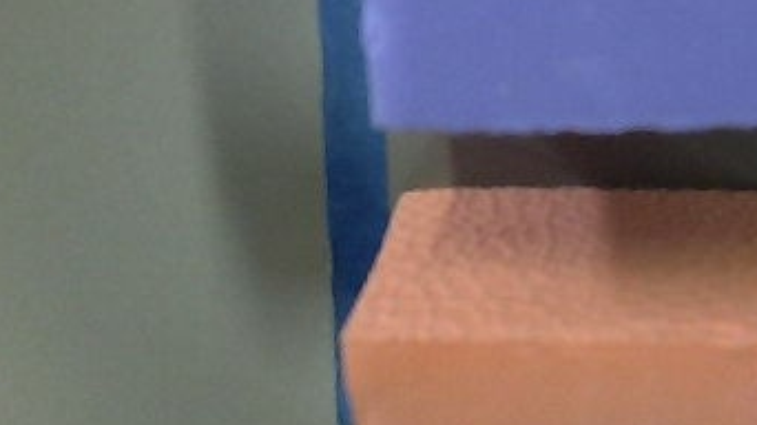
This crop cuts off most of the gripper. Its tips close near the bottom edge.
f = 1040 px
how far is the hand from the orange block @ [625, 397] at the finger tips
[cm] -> The separation between the fingertips and the orange block @ [625, 397] measures 5.6 centimetres.
